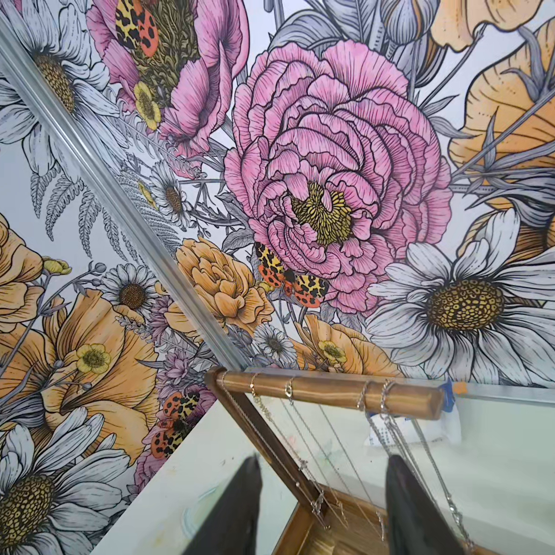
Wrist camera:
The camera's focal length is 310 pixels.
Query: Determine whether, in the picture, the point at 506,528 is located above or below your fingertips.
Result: below
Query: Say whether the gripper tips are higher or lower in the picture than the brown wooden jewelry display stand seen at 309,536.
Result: higher
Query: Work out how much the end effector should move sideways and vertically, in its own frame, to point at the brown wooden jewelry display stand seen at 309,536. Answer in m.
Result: 0.017 m to the left / 0.356 m down
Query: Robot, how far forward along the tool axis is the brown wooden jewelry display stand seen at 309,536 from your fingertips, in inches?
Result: 6.4 in
